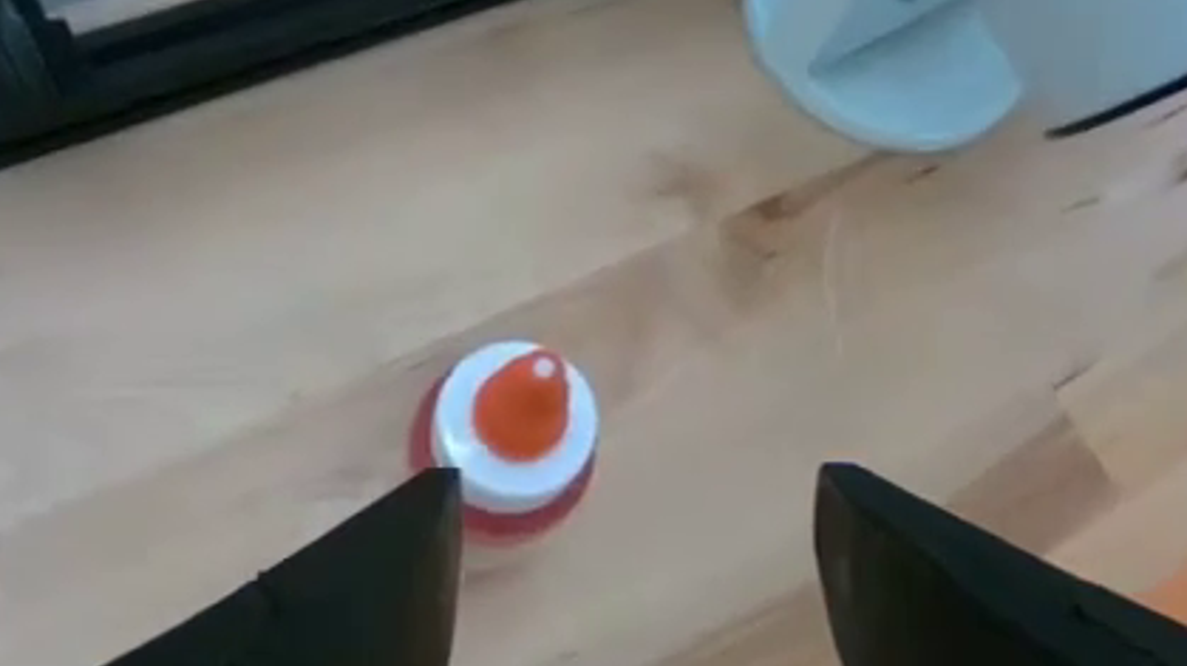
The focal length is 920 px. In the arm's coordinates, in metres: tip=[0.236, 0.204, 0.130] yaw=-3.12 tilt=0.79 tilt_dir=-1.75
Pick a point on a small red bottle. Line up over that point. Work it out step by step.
Small red bottle: pixel (505, 440)
Spot straight below the gripper: (493, 651)
Offset right in the image ≈ -0.012 m
Offset up in the image ≈ 0.021 m
Image right, in the arm's axes = (cos(yaw), sin(yaw)) = (cos(-3.12), sin(-3.12)) = (-1.000, -0.022)
Image up, in the arm's axes = (-sin(yaw), cos(yaw)) = (0.022, -1.000)
Move = offset right × image right + offset up × image up = -0.012 × (-1.000, -0.022) + 0.021 × (0.022, -1.000) = (0.012, -0.021) m
Target = tip + move = (0.236, 0.204) + (0.012, -0.021) = (0.248, 0.183) m
Length of the move = √(0.012² + (-0.021)²) = 0.024 m
Lined up before moving (within 0.02 m)? 0.024 ≥ 0.02, so no
